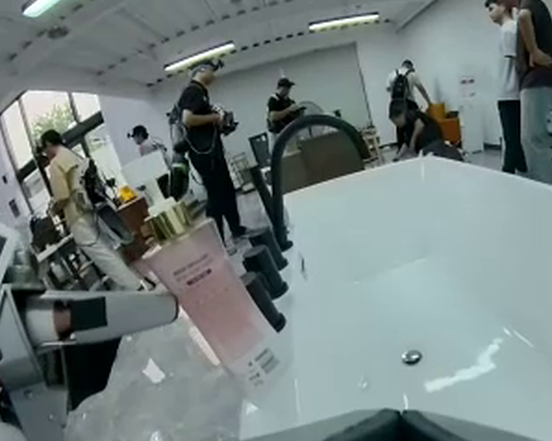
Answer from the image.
I'd like the distance from the camera to the spot at pixel x=225, y=76.
A. 9.33 m B. 22.74 m C. 5.98 m D. 14.57 m
Answer: C.
What is the distance between the camera and the spot at pixel x=517, y=238?
A. 0.43 m B. 0.61 m C. 0.86 m
Answer: B.
distance camera the spot at pixel x=434, y=19
A. 7.26 m B. 4.15 m C. 2.37 m D. 12.70 m
Answer: B.
Please determine how far apart the spot at pixel x=434, y=19 and the spot at pixel x=213, y=47 are.
A. 3.85 m B. 7.93 m C. 5.52 m
Answer: A.
More than 0.3 m between the camera and the spot at pixel x=401, y=356?
A. Yes B. No
Answer: A.
